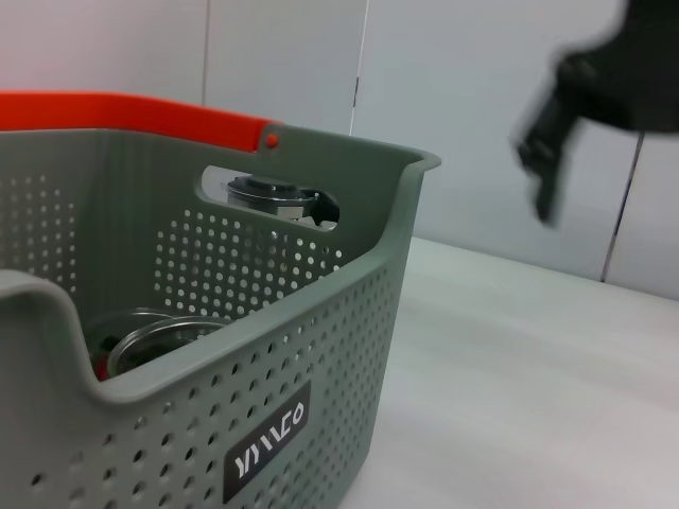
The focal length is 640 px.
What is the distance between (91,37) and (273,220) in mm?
199

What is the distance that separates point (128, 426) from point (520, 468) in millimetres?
317

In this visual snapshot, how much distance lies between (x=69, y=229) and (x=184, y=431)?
0.29 meters

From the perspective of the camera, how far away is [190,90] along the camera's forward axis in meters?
0.59

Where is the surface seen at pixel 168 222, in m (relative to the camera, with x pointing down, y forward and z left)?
(-0.026, 0.461, 0.117)

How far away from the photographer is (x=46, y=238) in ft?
1.40

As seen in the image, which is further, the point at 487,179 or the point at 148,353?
the point at 487,179

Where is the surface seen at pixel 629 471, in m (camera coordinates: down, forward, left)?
(0.140, 0.429, -0.195)

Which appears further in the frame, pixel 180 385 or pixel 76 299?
pixel 76 299

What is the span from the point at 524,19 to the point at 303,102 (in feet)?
1.05

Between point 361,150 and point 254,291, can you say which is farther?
point 254,291

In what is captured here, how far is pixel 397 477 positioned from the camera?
0.39 meters

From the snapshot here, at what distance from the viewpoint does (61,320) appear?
0.13m

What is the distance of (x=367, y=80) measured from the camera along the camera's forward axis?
92.7 centimetres

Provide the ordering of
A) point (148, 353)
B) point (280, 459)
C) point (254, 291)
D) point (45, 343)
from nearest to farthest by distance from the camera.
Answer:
1. point (45, 343)
2. point (280, 459)
3. point (148, 353)
4. point (254, 291)

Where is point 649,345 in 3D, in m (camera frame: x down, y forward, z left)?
(0.086, 0.648, -0.314)

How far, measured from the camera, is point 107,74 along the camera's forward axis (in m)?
0.50

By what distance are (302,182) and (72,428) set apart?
0.28 m

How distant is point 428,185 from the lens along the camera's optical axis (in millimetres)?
924

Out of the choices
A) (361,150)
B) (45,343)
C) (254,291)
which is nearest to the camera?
(45,343)

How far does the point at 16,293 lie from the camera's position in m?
0.12

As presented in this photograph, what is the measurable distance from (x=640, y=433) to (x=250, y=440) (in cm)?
36.5

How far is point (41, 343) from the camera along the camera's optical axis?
133 mm
